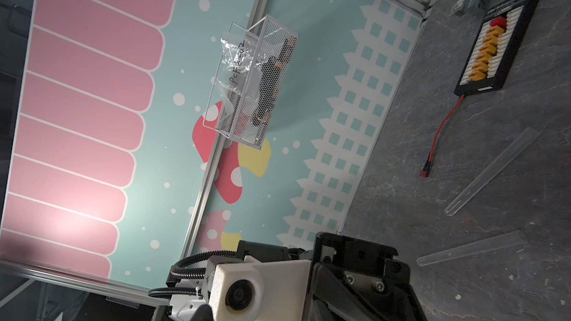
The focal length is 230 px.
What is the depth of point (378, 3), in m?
0.644
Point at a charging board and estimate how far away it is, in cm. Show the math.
Location: (502, 29)
Opposite edges: (477, 34), (517, 50)
Size in pixels = sqrt((517 - 477)^2 + (50 - 34)^2) = 43 px
True size: about 7.2 cm
Distance = focal length * true size / size in pixels = 230 * 7.2 / 43 = 38.5 cm
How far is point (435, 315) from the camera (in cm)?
37.0
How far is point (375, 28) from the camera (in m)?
0.657
